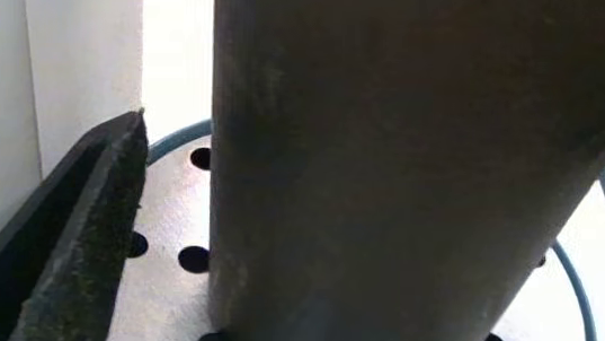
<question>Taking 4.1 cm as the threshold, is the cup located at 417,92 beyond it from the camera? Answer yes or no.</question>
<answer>Yes.</answer>
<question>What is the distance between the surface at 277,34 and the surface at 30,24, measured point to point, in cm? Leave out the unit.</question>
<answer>3.8</answer>
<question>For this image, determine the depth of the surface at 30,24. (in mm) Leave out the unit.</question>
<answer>111</answer>
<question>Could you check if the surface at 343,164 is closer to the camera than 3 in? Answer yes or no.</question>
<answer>No.</answer>
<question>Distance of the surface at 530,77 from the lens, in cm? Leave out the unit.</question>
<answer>9.3</answer>
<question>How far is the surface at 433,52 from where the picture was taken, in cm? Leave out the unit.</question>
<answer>9.3</answer>
